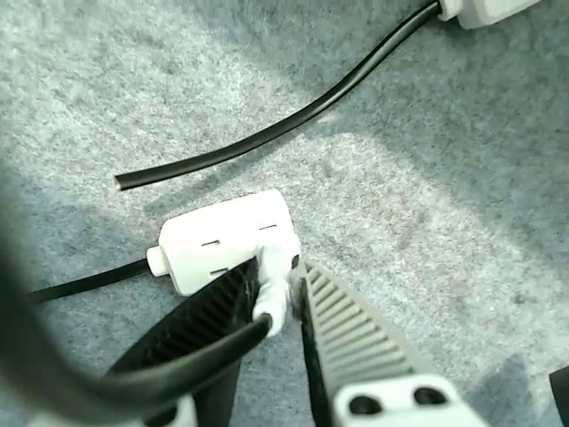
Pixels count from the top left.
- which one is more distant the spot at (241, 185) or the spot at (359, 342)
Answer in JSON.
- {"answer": "spot at (241, 185)"}
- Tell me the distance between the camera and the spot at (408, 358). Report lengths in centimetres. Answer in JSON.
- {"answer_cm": 8.6}
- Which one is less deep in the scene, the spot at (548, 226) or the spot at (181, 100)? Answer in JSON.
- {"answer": "spot at (181, 100)"}
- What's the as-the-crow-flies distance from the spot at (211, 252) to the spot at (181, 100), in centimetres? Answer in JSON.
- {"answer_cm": 5.6}
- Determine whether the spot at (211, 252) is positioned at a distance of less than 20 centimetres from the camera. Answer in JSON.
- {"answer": true}
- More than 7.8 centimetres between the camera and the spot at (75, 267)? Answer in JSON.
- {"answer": true}
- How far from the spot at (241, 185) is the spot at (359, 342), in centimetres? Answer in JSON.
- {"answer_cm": 8.7}
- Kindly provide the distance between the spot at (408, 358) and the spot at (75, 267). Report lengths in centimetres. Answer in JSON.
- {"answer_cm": 13.4}
